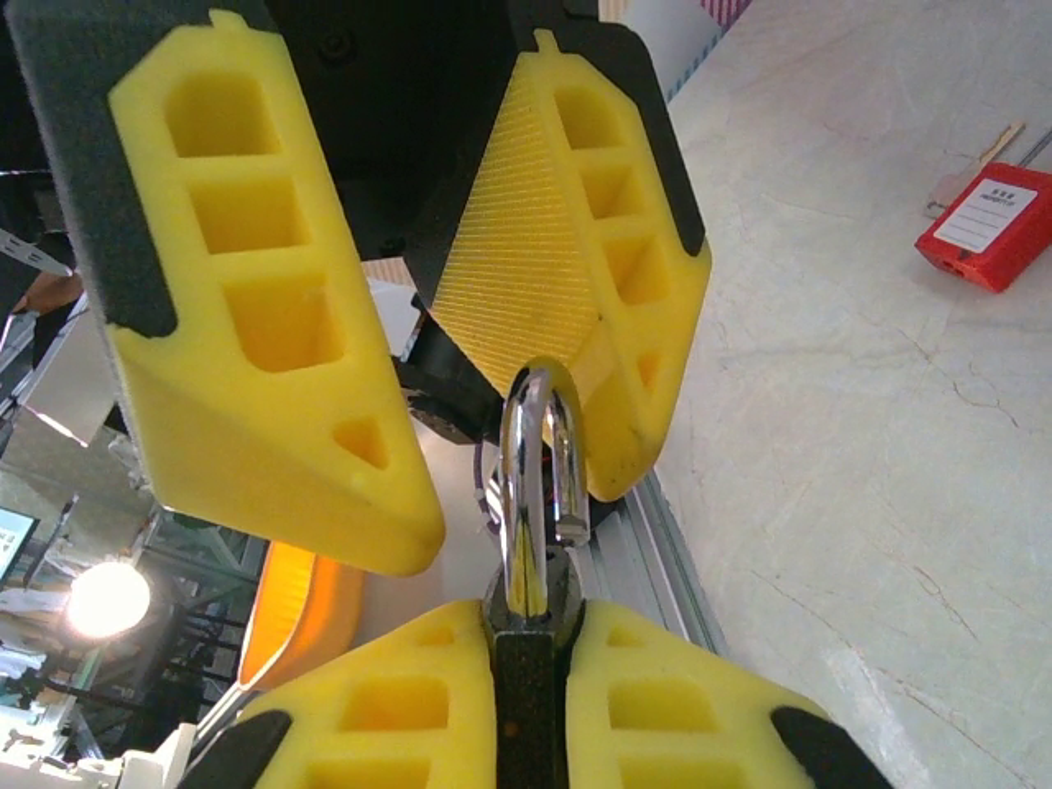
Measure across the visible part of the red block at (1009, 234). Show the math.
Physical size: about 4.2 cm
Opposite edges: (961, 192), (1036, 258)
Size in pixels = sqrt((1036 - 961)^2 + (258 - 192)^2) = 100 px
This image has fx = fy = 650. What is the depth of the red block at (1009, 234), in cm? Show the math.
Distance = focal length * physical size / size in pixels = 650 * 4.2 / 100 = 27.3 cm
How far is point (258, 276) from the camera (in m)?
0.066
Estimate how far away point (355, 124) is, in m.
0.115
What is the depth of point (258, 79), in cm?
7.2
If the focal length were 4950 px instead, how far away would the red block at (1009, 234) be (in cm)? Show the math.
Distance = focal length * physical size / size in pixels = 4950 * 4.2 / 100 = 207.9 cm
